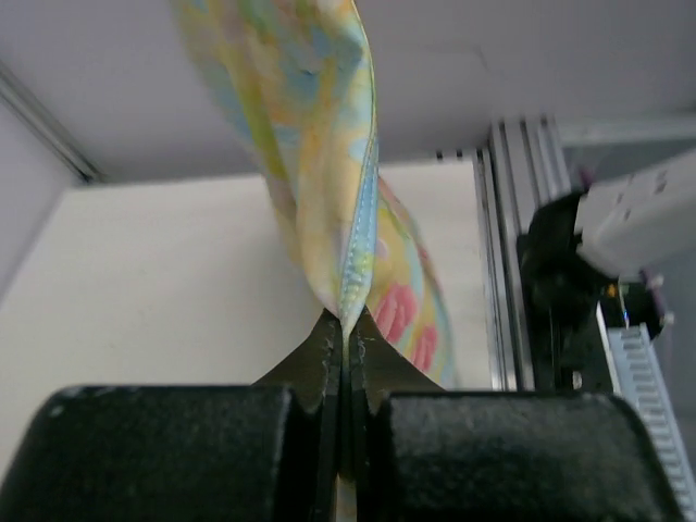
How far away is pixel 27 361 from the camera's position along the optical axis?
0.560 m

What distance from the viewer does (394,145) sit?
680 mm

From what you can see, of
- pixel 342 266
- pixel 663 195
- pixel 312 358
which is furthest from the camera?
pixel 663 195

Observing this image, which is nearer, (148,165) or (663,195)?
(663,195)

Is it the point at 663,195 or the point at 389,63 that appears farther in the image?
the point at 389,63

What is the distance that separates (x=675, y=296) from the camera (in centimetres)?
45.4

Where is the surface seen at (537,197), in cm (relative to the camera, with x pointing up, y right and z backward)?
(8.5, 24.9, -55.5)

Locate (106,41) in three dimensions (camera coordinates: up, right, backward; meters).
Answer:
(0.299, -0.332, -0.574)

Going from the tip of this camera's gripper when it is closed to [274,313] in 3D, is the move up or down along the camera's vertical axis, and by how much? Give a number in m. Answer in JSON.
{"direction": "down", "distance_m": 0.046}

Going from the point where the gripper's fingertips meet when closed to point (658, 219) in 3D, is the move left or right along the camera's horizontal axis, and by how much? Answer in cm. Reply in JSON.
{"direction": "right", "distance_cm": 20.4}

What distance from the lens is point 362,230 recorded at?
0.416ft

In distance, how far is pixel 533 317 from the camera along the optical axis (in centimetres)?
45.7

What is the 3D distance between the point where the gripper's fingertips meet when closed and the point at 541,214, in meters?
0.290

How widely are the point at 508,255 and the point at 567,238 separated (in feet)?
0.618

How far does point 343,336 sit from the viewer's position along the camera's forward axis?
11.1cm

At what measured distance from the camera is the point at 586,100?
1.940 ft

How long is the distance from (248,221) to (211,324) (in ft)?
0.551

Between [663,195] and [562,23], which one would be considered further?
[562,23]

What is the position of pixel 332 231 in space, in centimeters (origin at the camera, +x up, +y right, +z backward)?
(1.0, -0.5, -13.4)

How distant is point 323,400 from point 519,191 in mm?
558

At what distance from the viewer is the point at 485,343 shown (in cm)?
46.4

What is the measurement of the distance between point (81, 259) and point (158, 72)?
306 mm

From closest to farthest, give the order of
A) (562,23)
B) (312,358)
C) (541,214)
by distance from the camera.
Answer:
(312,358) < (541,214) < (562,23)

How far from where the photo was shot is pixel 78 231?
2.255 ft

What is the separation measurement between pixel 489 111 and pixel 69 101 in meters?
0.649

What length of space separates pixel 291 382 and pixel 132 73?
679mm

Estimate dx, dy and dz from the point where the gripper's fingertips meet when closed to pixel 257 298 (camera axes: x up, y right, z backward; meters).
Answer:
(-0.028, -0.114, -0.382)
